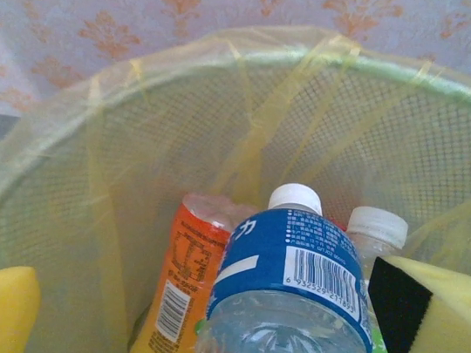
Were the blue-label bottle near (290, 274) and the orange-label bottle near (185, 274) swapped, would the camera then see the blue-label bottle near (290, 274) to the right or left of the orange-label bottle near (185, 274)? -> left
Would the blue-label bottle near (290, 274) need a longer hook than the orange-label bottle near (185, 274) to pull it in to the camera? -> no
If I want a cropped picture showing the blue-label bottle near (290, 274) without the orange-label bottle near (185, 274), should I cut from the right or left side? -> left
